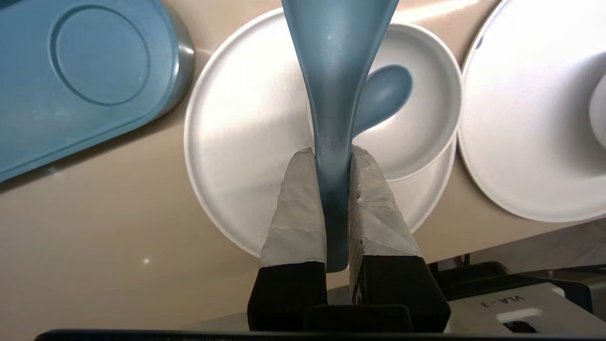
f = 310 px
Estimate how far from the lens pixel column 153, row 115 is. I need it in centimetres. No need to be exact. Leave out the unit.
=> 22
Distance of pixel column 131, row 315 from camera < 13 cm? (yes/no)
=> No
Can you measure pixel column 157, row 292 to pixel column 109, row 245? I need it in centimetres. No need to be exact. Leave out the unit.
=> 7
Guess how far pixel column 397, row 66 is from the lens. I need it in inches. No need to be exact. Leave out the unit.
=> 9
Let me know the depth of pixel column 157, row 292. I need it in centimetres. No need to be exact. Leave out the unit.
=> 31
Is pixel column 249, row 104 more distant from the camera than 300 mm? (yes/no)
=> No
